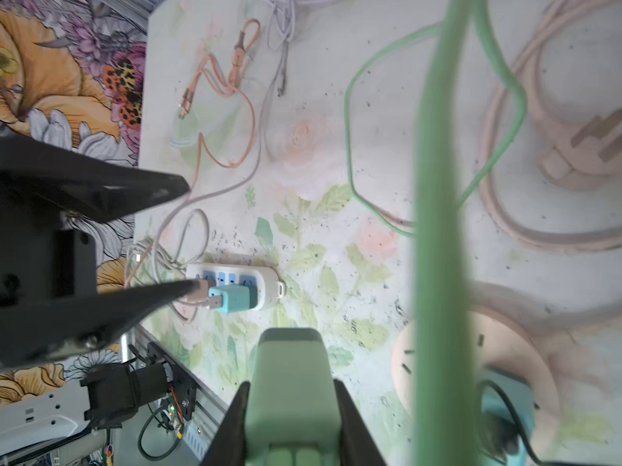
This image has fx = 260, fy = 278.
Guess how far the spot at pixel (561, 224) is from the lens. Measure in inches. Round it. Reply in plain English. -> Along the camera's viewing axis, the spot at pixel (561, 224) is 7 inches out.
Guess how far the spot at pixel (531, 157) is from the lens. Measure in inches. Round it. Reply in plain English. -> Along the camera's viewing axis, the spot at pixel (531, 157) is 8 inches out.
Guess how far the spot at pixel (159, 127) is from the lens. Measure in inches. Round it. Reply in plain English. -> Along the camera's viewing axis, the spot at pixel (159, 127) is 23 inches out.
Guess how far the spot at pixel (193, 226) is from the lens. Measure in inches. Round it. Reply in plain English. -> Along the camera's viewing axis, the spot at pixel (193, 226) is 19 inches out.
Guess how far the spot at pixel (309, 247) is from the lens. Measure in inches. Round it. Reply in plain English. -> Along the camera's viewing axis, the spot at pixel (309, 247) is 12 inches out.
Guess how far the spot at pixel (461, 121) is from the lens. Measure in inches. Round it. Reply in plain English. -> Along the camera's viewing axis, the spot at pixel (461, 121) is 9 inches out.
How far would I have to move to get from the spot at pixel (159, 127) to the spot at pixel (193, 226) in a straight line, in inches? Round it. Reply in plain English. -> The segment joining the spot at pixel (159, 127) and the spot at pixel (193, 226) has a length of 10 inches.
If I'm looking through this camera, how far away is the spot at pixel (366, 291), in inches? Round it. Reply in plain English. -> In camera coordinates, the spot at pixel (366, 291) has a depth of 11 inches.
